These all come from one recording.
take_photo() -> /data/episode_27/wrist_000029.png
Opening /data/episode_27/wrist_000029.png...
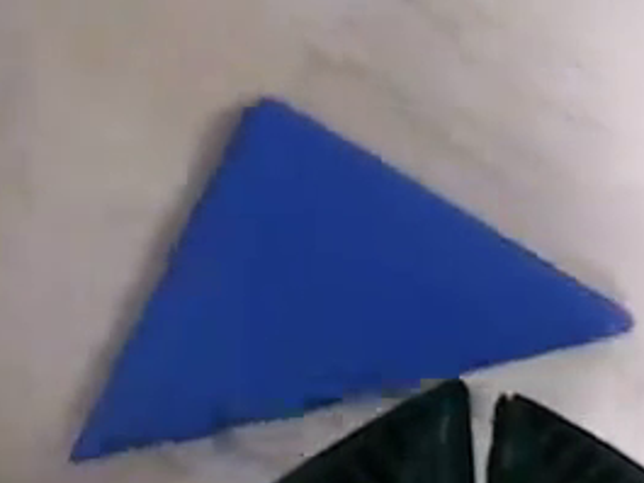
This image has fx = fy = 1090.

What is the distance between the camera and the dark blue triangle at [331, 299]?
About 12.5 cm
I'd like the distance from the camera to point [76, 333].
About 13.4 cm
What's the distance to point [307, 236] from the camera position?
About 12.5 cm
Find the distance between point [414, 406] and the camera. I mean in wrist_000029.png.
About 11.9 cm
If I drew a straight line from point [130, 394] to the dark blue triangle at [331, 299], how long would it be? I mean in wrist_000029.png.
About 2.7 cm
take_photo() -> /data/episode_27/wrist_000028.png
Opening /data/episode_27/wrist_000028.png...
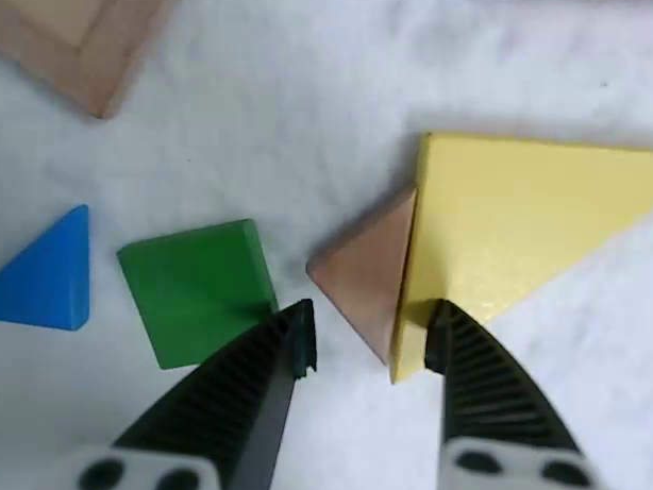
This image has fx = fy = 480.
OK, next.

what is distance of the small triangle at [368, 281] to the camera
About 12.3 cm
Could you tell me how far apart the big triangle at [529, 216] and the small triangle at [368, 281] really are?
About 4.2 cm
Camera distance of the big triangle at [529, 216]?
About 11.4 cm
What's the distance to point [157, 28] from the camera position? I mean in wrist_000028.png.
About 10.9 cm
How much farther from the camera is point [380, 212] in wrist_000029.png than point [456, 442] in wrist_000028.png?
4.5 cm
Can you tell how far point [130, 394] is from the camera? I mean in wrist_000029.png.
About 13.3 cm
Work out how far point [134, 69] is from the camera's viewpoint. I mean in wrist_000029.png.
About 12.6 cm
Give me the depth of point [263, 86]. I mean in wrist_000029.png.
About 12.3 cm
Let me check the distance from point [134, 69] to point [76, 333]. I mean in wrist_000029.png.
About 3.2 cm
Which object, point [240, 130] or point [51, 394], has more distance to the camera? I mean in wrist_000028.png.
Point [51, 394]
